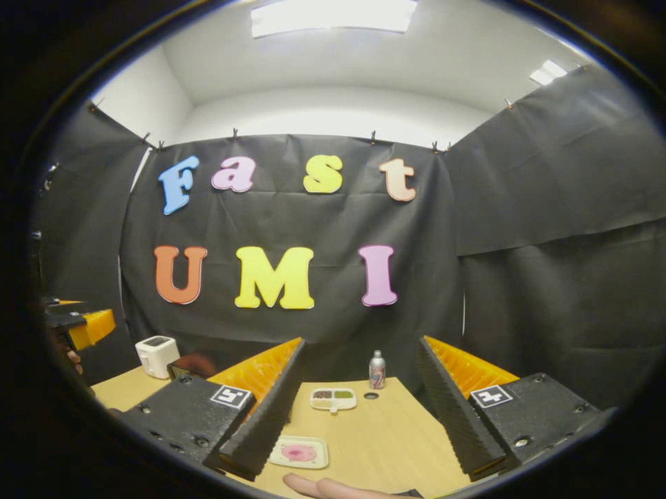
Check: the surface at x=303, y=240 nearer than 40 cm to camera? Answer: no
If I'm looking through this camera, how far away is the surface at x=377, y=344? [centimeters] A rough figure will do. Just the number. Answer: 89
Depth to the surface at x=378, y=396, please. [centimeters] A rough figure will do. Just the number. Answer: 63
